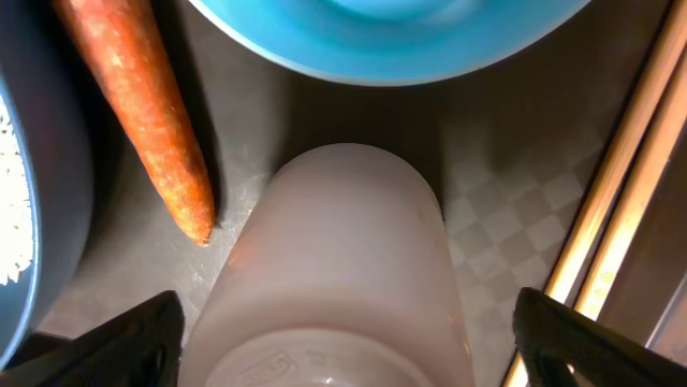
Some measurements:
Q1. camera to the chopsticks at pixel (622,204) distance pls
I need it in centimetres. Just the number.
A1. 12.8

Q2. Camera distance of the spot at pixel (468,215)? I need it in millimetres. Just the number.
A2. 135

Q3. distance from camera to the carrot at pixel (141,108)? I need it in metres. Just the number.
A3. 0.111

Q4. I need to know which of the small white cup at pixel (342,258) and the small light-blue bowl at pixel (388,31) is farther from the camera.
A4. small light-blue bowl

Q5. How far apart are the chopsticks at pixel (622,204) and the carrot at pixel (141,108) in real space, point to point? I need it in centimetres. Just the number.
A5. 17.3

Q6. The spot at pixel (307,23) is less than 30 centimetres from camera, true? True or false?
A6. true

